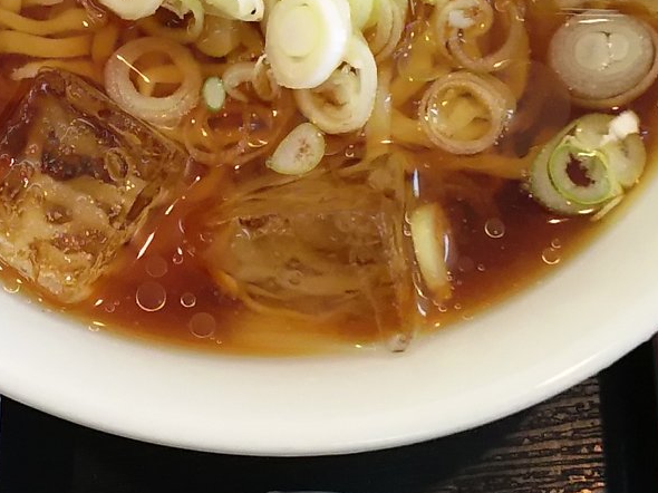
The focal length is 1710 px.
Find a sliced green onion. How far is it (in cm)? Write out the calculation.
Position in the image: (589, 164)
Opposite edges: (535, 199), (638, 133)
Apparent span = sqrt((638 - 535)^2 + (199 - 133)^2) = 122 px
Actual span: about 2.3 cm
Depth = focal length * actual span / apparent span = 1710 * 2.3 / 122 = 32.2 cm
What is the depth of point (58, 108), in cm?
33.2
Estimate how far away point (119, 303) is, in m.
0.327
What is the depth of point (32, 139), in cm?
33.1
